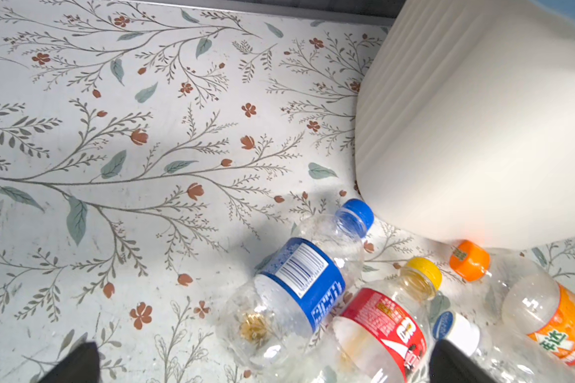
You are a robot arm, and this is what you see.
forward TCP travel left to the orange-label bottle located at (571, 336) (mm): 121
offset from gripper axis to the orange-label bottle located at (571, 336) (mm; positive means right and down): [+252, +146]
